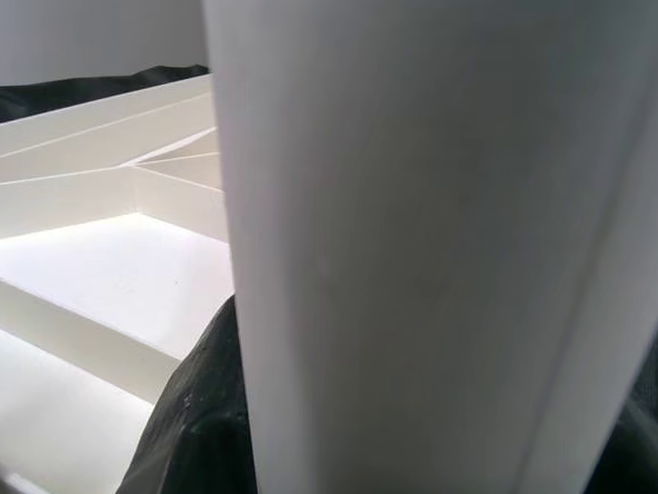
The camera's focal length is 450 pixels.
Need depth of the leg near (421, 241) from the camera. (Unit: m) A rough figure will do. Leave out the unit.
Answer: 0.05
Need depth of the surface at (41, 365) from the camera. (Unit: m) A rough figure will do. Leave out the unit.
Answer: 0.21
Need depth of the surface at (256, 46) from the camera. (Unit: m) A rough figure will do. Leave out the unit.
Answer: 0.05
Need depth of the surface at (562, 273) from the camera. (Unit: m) A rough figure will do. Leave out the unit.
Answer: 0.05
Need depth of the surface at (297, 21) from the camera. (Unit: m) A rough figure will do. Leave out the unit.
Answer: 0.04
Need depth of the surface at (265, 491) from the camera. (Unit: m) A rough figure will do. Leave out the unit.
Answer: 0.07
Compute the norm of the vector from the surface at (297, 21) to the surface at (41, 365). (Unit: m) A rough figure will do. Leave out the unit.
Answer: 0.22
